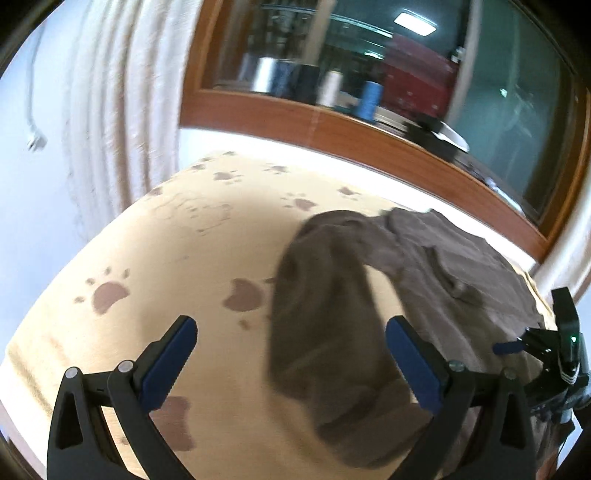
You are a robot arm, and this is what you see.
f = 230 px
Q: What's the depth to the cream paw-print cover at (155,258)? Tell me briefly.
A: In camera coordinates, the cream paw-print cover at (155,258) has a depth of 211 mm.
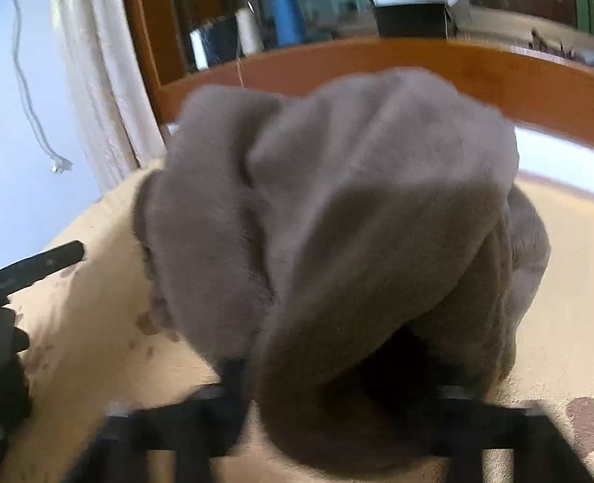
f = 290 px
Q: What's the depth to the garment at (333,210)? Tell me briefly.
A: In camera coordinates, the garment at (333,210) has a depth of 68 mm.
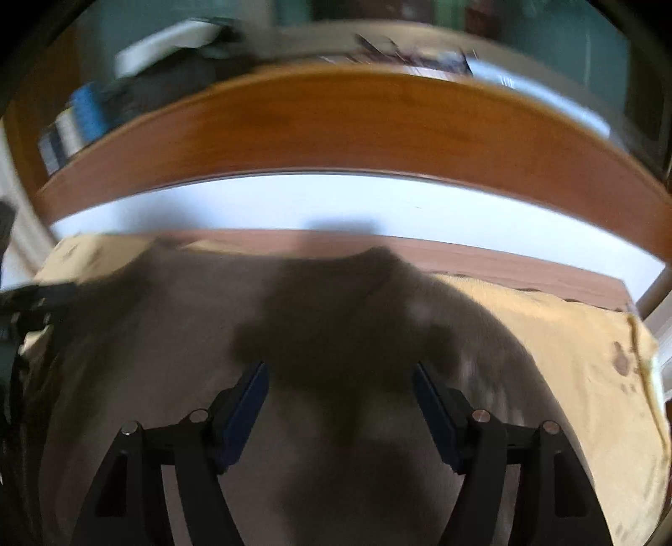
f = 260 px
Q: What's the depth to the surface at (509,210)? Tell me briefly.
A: In camera coordinates, the surface at (509,210) has a depth of 225 mm.
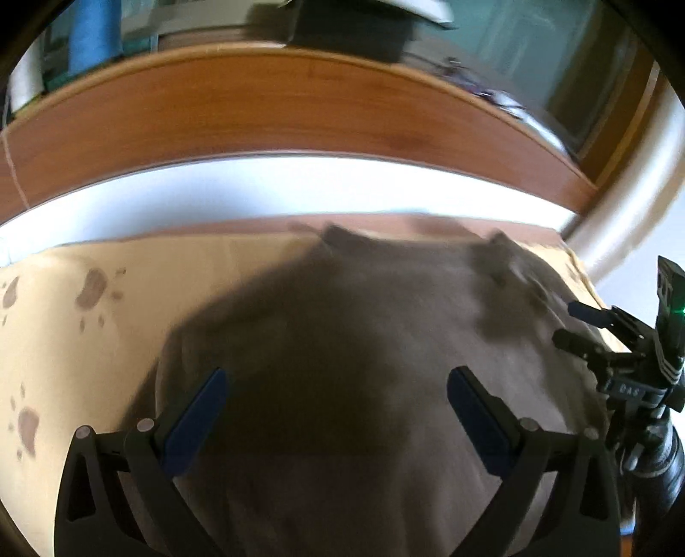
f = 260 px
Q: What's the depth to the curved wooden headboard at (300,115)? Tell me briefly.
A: In camera coordinates, the curved wooden headboard at (300,115) has a depth of 201 mm.
